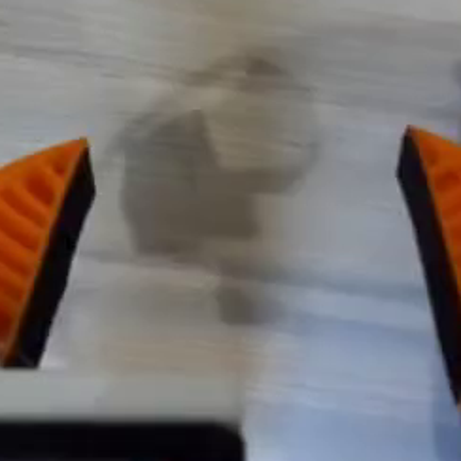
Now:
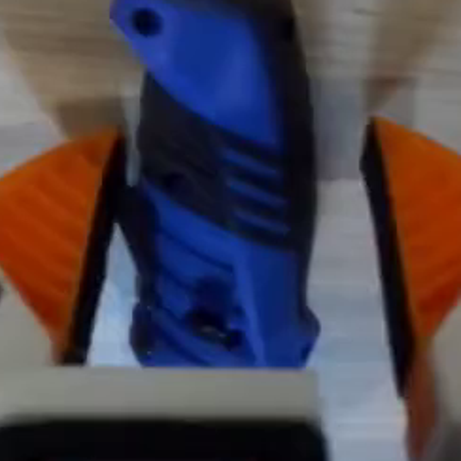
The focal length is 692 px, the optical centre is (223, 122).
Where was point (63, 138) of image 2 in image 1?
hidden
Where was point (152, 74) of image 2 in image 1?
out of view
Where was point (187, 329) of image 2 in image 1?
out of view
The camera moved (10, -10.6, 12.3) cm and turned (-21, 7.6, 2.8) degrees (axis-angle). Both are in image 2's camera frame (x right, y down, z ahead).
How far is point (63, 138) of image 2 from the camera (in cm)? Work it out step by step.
Match in image 1: hidden, so can't triangulate
Depth by eye ≈ 20.5 cm
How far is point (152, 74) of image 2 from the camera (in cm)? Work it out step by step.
Match in image 1: out of view, so can't triangulate
Depth by eye ≈ 19.2 cm
